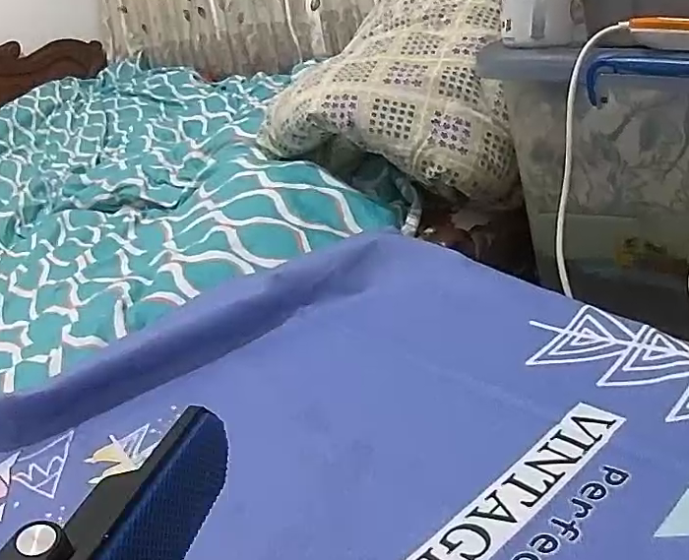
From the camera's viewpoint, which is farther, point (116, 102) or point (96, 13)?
point (96, 13)

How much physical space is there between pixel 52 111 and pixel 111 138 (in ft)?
1.44

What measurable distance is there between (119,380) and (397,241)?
0.32 m

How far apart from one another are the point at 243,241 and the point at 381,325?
28.7 cm

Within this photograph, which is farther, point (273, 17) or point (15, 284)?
point (273, 17)

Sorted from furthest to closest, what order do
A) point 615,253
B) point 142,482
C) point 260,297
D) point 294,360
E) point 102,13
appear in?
point 102,13
point 615,253
point 260,297
point 294,360
point 142,482

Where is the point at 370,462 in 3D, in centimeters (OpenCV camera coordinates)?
(1.4, 11.8, 38.2)

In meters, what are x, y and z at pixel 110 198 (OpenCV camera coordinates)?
(-0.480, -0.156, 1.158)

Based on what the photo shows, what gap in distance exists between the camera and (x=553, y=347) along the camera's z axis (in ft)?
1.44

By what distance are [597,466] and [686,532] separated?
0.239 ft

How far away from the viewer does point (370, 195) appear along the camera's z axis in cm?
88.1

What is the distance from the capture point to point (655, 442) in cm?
32.1

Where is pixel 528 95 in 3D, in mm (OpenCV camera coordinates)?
(205, -211, 644)

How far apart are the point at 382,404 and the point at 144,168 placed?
934 millimetres

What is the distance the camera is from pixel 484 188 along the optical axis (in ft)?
2.46

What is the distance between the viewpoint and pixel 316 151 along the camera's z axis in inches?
37.16

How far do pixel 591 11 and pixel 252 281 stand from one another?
1.582 feet

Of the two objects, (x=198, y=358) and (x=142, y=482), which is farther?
(x=198, y=358)

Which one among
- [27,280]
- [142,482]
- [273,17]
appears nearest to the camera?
[142,482]

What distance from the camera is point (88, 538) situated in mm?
78

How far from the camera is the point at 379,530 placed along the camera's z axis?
327 millimetres

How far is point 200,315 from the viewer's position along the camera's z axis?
1.898 ft

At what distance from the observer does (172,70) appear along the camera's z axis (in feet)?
6.50
